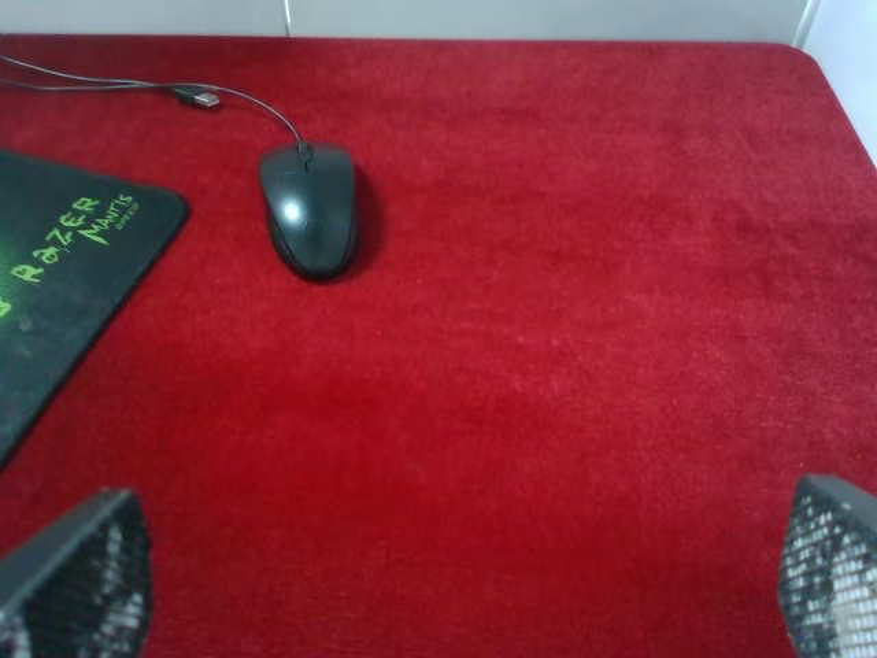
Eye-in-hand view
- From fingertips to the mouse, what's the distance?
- approximately 392 mm
